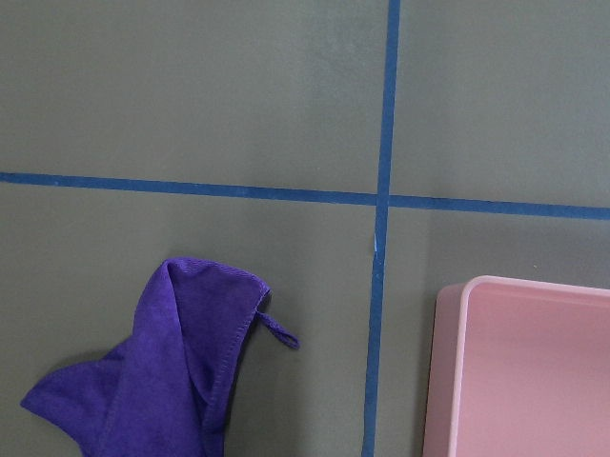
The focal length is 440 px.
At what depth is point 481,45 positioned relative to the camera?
1.248 feet

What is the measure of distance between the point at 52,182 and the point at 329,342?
11.12 inches

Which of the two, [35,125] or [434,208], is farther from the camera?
[35,125]

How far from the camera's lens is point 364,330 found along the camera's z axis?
366 millimetres

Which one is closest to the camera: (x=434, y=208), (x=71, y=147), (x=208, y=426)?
(x=208, y=426)

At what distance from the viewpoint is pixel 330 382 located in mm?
364

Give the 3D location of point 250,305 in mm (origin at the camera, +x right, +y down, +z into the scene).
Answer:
(-46, 64, 359)

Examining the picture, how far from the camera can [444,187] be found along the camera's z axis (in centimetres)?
37.2

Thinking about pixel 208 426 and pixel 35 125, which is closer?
pixel 208 426

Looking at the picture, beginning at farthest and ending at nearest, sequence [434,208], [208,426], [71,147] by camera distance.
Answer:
[71,147]
[434,208]
[208,426]

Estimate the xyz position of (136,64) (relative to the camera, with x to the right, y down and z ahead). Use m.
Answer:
(-0.153, -0.148, 0.399)

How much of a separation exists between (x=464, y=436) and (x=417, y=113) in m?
0.267

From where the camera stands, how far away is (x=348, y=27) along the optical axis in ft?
1.277

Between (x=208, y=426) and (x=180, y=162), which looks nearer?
(x=208, y=426)

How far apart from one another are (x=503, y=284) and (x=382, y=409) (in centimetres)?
15.8

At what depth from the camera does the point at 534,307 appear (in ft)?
1.165

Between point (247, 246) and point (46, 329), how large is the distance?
0.626 ft

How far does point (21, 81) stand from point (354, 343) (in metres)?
0.382

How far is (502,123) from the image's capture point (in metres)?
0.374

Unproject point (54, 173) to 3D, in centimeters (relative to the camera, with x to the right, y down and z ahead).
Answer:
(-22.5, -4.8, 39.5)

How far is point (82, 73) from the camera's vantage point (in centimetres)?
40.1

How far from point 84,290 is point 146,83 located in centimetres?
19.2

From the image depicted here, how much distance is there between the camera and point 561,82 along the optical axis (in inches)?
14.70
